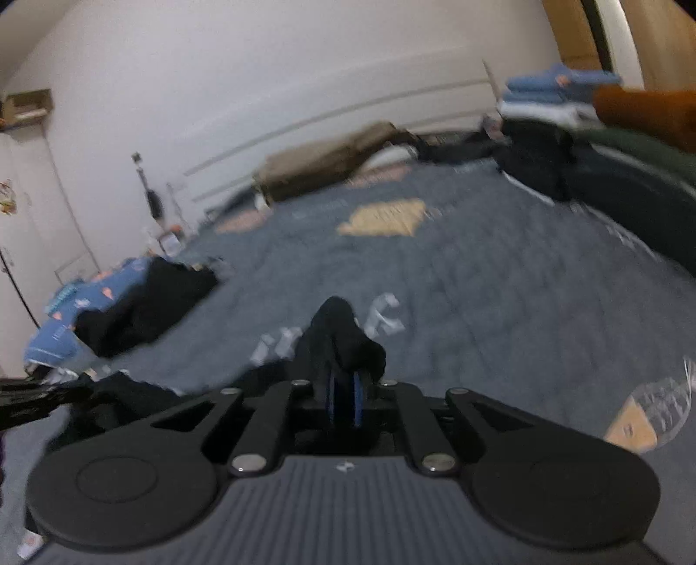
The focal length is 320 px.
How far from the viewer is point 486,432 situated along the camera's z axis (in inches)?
2.58

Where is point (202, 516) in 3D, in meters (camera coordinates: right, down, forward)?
(-0.024, 0.037, 0.040)

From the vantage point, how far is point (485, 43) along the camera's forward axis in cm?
122.3

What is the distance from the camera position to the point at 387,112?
1.41 metres

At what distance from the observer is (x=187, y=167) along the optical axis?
157.5 centimetres

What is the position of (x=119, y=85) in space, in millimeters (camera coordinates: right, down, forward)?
(-1411, -1292, 1344)

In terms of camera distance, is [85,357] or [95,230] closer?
[85,357]

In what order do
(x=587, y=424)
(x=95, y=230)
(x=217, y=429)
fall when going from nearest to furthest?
(x=217, y=429)
(x=587, y=424)
(x=95, y=230)

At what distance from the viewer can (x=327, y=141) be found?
125.6cm

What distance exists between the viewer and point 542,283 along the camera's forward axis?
13.48 inches

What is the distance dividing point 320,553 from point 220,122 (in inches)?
71.66

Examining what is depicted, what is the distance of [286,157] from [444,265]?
1048 mm

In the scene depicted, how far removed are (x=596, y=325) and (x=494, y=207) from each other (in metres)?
0.40

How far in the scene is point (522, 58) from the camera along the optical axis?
4.052ft

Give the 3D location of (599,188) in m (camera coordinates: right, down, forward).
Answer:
(0.404, -0.165, 0.379)

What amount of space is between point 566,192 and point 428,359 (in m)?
0.45

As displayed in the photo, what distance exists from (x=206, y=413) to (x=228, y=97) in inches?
71.55

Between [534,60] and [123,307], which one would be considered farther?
[534,60]

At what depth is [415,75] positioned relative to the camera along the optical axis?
4.330 ft

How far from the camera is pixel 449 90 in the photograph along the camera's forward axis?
4.395 ft

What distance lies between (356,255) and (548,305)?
36.2 centimetres

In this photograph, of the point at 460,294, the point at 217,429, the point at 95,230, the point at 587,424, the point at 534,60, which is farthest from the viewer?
the point at 95,230

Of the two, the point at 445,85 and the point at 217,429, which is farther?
the point at 445,85
